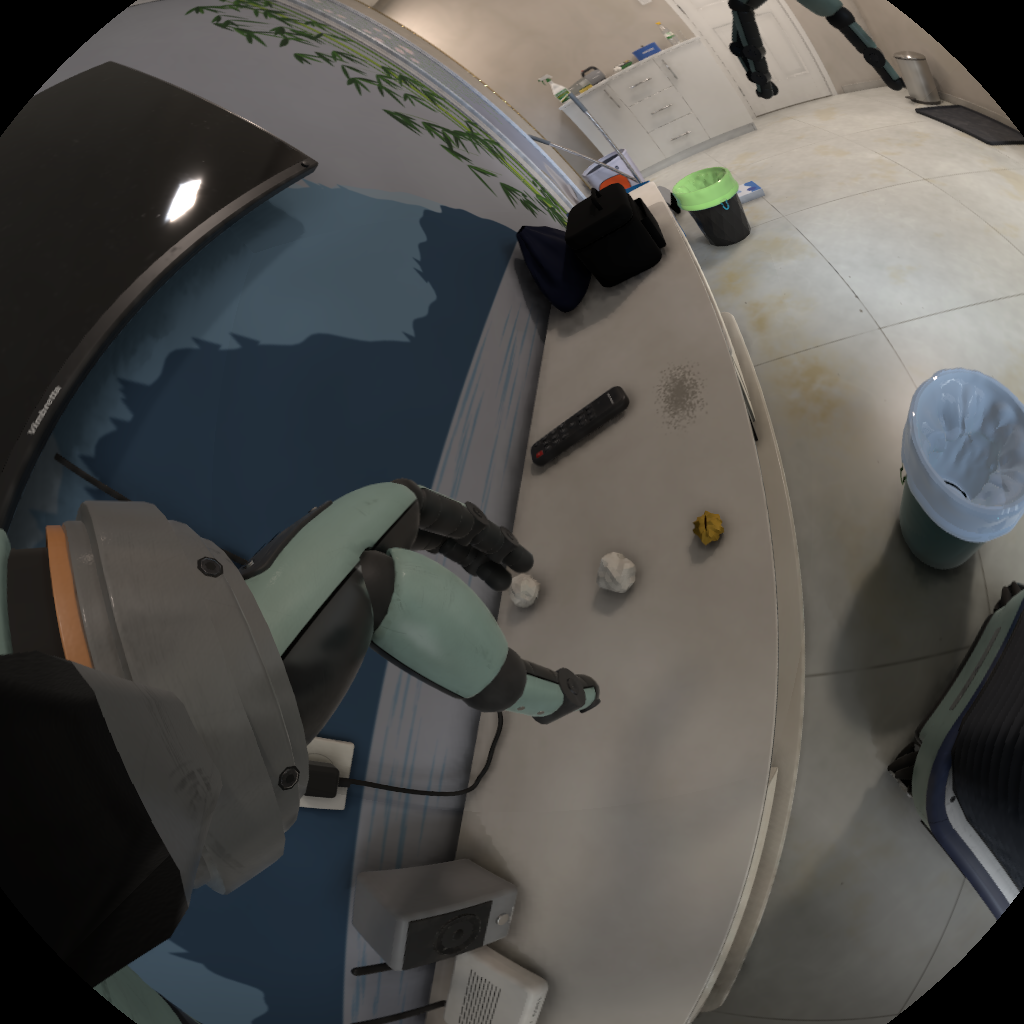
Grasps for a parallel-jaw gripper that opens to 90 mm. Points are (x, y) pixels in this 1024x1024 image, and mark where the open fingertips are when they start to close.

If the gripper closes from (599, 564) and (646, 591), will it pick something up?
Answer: Yes

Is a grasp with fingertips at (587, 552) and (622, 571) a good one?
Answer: No

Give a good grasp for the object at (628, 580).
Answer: [[612, 602], [626, 546]]

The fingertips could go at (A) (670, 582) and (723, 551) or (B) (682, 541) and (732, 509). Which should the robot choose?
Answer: B

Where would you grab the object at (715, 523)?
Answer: [[691, 546], [731, 516]]

